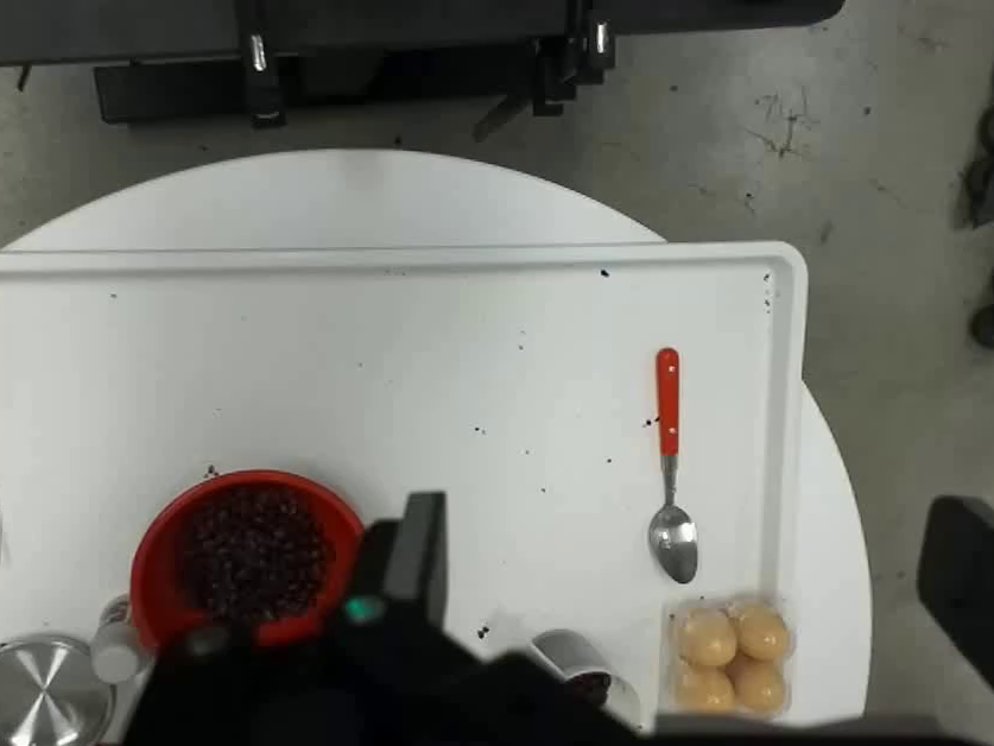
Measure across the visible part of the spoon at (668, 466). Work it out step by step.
True span ≈ 19.3 cm
Opposite edges: (663, 349), (674, 580)
Span in the image = √((674 − 663)² + (580 − 349)²) = 231 px
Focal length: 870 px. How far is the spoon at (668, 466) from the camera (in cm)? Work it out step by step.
Distance from the camera = focal length × true span / span in the image = 870 × 19.3 / 231 = 72.7 cm
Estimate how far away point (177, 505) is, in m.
0.581
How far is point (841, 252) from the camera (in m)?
1.521
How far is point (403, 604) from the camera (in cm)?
11.9
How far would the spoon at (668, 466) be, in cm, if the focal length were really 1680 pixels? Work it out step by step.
Distance from the camera = focal length × true span / span in the image = 1680 × 19.3 / 231 = 140.4 cm
